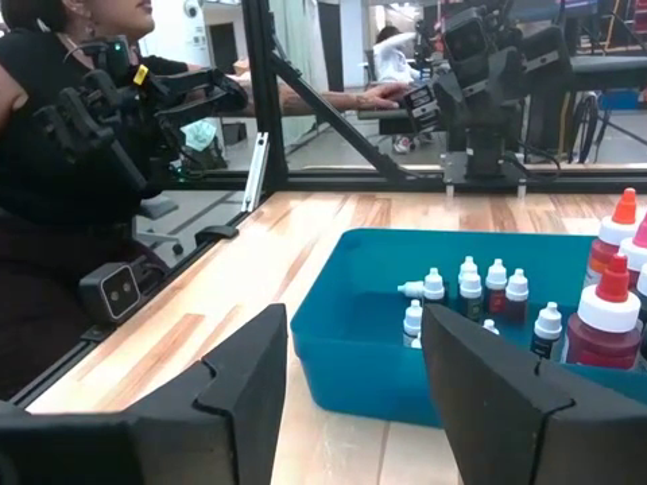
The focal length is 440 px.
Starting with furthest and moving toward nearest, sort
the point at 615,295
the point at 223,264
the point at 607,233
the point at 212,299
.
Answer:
the point at 223,264 > the point at 212,299 > the point at 607,233 > the point at 615,295

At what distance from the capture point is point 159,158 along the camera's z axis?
0.879 metres

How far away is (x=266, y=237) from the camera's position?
2.032 ft

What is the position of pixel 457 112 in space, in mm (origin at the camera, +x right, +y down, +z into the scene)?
(165, -160, 543)

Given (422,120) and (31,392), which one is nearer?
(31,392)

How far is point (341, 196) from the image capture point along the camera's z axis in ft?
2.511

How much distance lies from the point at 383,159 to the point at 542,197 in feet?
0.840

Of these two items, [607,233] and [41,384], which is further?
[41,384]

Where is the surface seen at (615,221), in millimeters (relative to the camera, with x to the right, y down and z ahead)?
(220, -16, 333)

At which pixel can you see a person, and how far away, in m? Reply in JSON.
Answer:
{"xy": [28, 202], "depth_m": 0.598}

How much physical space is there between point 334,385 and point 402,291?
171 mm

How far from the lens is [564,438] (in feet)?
0.185

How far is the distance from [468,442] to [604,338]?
20.0 centimetres

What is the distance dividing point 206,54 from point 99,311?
12.515ft

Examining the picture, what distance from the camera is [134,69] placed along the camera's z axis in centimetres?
76.4

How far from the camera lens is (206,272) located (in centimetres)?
53.0

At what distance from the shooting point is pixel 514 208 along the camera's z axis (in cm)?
64.4

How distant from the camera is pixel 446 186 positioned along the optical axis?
718mm
